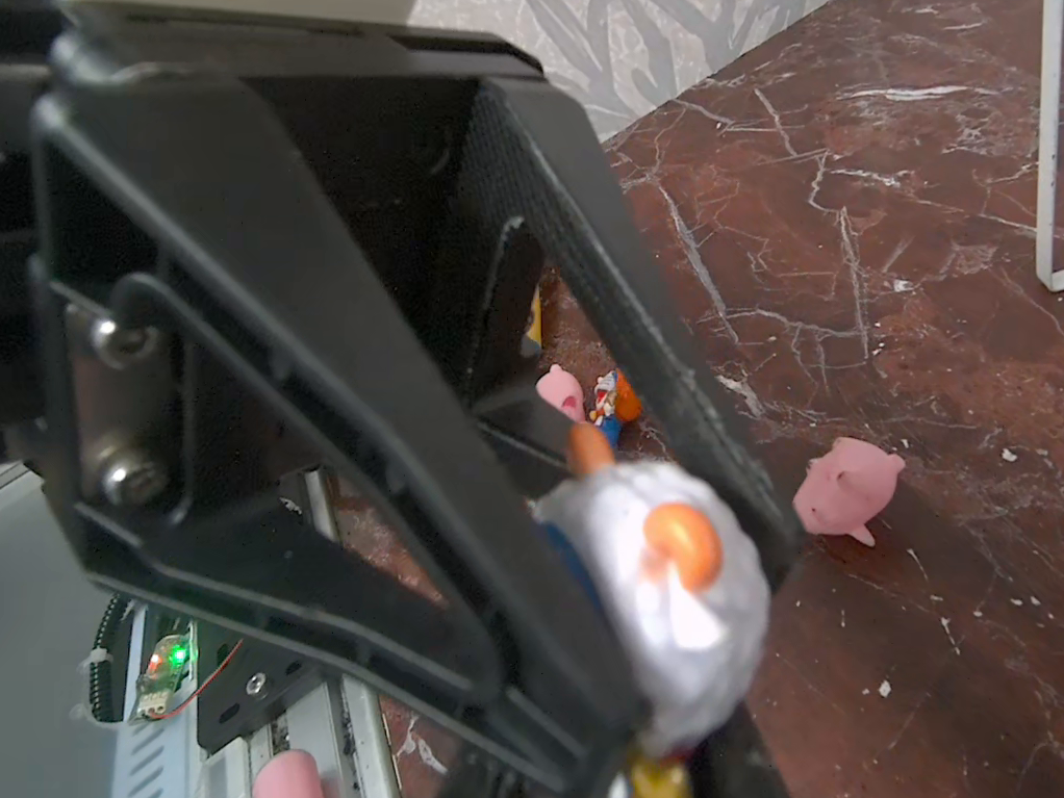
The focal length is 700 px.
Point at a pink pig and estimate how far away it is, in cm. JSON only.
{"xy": [852, 478], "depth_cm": 28.6}
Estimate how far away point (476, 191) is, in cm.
11.7
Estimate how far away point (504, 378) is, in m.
0.13
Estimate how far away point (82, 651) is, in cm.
42.1
